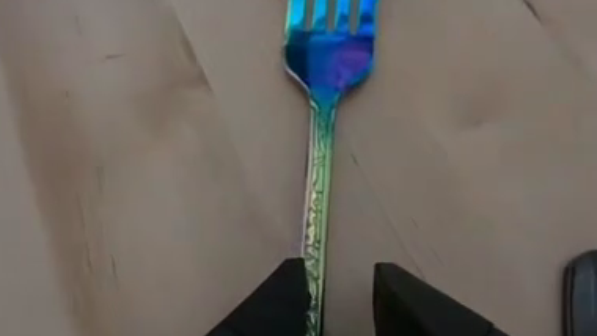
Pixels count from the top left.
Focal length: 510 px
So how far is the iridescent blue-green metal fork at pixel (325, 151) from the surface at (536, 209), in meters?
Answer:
Approximately 0.048 m.
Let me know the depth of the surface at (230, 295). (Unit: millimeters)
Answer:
103 mm, roughly.
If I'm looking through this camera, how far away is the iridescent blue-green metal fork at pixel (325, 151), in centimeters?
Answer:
It's 11.2 cm away.
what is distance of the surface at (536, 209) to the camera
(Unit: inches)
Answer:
Roughly 4.3 in from the viewpoint.
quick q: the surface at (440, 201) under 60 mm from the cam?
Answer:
No.
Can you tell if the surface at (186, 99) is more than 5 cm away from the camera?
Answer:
Yes.
